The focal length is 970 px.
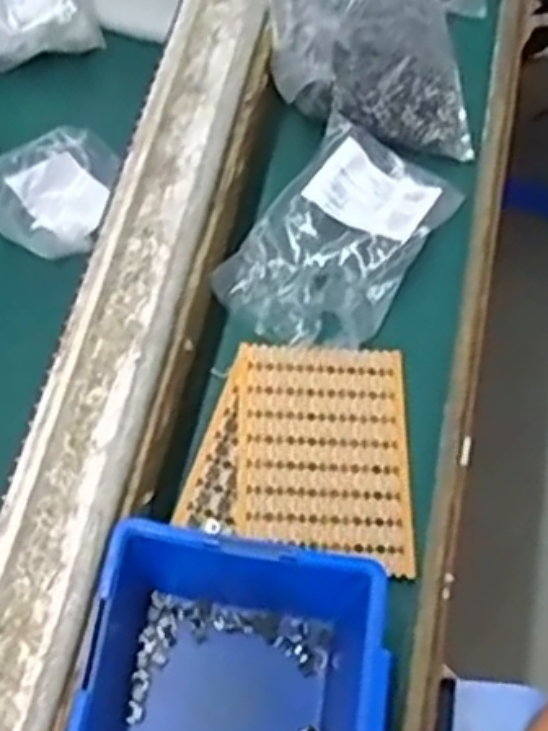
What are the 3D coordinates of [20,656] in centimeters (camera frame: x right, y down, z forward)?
(-10.4, 12.0, 38.9)

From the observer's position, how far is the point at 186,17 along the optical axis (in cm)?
55.8

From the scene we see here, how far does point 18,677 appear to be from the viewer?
386mm

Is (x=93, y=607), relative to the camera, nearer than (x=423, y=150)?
Yes

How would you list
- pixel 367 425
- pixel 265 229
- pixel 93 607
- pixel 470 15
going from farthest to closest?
pixel 470 15 → pixel 265 229 → pixel 367 425 → pixel 93 607

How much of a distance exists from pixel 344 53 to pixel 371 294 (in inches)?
5.64

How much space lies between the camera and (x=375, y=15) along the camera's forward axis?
0.587m

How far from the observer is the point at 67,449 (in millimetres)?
434

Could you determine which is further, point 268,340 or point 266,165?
point 266,165

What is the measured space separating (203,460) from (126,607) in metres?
0.086

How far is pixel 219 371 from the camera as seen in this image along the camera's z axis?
529 mm

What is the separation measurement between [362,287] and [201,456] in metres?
0.135

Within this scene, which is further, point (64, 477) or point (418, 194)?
point (418, 194)

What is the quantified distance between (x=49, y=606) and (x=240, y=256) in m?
0.239

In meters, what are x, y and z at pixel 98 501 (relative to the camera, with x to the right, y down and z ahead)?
(-0.078, 0.060, 0.423)

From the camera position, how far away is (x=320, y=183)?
0.570 metres

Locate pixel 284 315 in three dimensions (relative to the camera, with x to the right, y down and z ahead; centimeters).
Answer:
(0.5, -2.7, 53.4)

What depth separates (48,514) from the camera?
0.419m

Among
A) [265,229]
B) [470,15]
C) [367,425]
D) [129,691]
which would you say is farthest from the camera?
[470,15]

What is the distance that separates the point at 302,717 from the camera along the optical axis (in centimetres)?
44.7

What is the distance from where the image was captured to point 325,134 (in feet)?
1.957

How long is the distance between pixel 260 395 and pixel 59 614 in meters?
0.167

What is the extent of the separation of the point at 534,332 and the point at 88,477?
38.17 inches
